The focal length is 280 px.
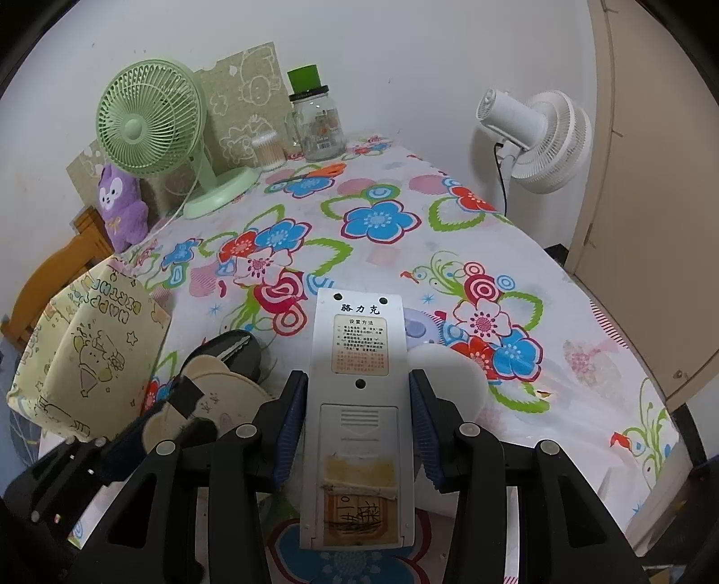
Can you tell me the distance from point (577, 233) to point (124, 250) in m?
1.587

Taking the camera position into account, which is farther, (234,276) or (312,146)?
(312,146)

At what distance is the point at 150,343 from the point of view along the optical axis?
0.675 ft

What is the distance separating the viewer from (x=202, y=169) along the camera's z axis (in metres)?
0.415

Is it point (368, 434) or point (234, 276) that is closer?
point (368, 434)

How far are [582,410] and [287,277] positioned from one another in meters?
0.250

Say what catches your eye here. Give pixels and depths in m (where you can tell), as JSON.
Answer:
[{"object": "flower-print table", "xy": [387, 261], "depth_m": 0.231}, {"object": "white remote control", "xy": [360, 404], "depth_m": 0.106}, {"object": "green fan", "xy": [153, 121], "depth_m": 0.246}, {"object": "white fan", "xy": [539, 135], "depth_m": 0.427}, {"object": "glass jar", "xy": [317, 126]}]

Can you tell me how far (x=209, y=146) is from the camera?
1.551ft

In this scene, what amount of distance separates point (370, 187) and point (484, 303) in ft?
0.745

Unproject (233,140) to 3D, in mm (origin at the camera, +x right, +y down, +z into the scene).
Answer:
(-272, -367, 483)

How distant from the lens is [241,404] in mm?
118

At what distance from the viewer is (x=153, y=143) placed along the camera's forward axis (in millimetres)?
274

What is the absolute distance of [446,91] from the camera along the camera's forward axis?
1.643 feet

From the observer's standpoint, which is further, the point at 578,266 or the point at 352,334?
the point at 578,266

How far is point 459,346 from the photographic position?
166 mm

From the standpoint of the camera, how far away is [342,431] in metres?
0.098

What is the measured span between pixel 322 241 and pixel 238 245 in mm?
114

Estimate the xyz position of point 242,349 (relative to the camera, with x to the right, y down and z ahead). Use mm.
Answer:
(-79, 28, 177)
